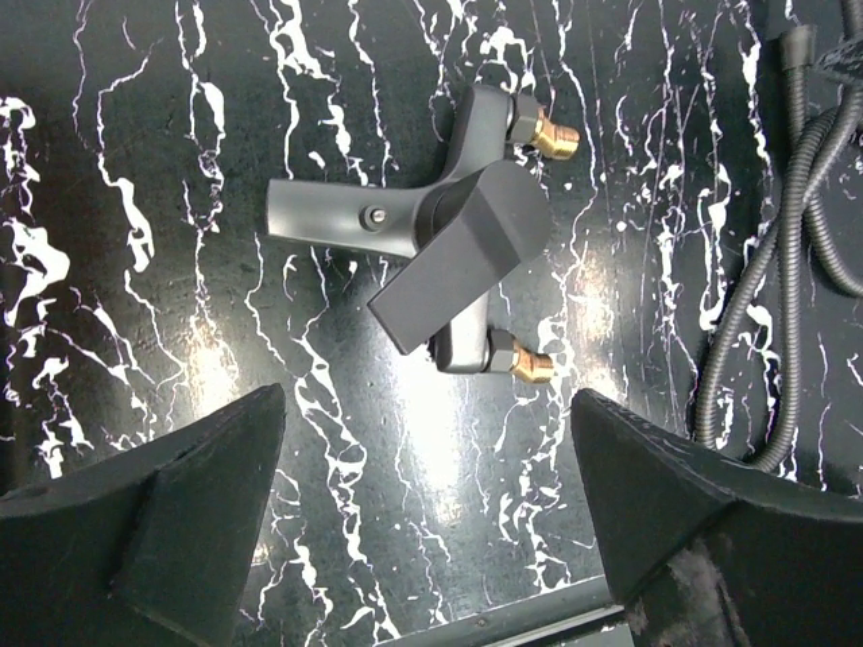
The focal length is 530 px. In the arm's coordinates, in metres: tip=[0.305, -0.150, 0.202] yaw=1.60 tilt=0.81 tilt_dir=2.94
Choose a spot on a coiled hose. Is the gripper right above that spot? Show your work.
Coiled hose: at (823, 140)
Where the gripper would land: (360, 334)
Error right in the picture ≈ 0.337 m
Error up in the picture ≈ 0.141 m
Picture right, in the arm's axes = (cos(yaw), sin(yaw)) = (cos(1.60), sin(1.60)) = (-0.029, 1.000)
Picture up, in the arm's axes = (-sin(yaw), cos(yaw)) = (-1.000, -0.029)
Move = error right × picture right + error up × picture up = 0.337 × (-0.029, 1.000) + 0.141 × (-1.000, -0.029) = (-0.151, 0.333) m
Goal = tip + move = (0.305, -0.150) + (-0.151, 0.333) = (0.154, 0.183) m
Length of the move = √((-0.151)² + 0.333²) = 0.366 m
Lined up (within 0.02 m)? 0.366 ≥ 0.02, so no
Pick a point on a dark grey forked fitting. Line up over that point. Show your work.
Dark grey forked fitting: at (465, 228)
Where the gripper would land: (360, 334)
Error right in the picture ≈ 0.034 m
Error up in the picture ≈ 0.056 m
Picture right, in the arm's axes = (cos(yaw), sin(yaw)) = (cos(1.60), sin(1.60)) = (-0.029, 1.000)
Picture up, in the arm's axes = (-sin(yaw), cos(yaw)) = (-1.000, -0.029)
Move = error right × picture right + error up × picture up = 0.034 × (-0.029, 1.000) + 0.056 × (-1.000, -0.029) = (-0.057, 0.032) m
Goal = tip + move = (0.305, -0.150) + (-0.057, 0.032) = (0.248, -0.118) m
Length of the move = √((-0.057)² + 0.032²) = 0.065 m
Lined up already (within 0.02 m)? 0.065 ≥ 0.02, so no
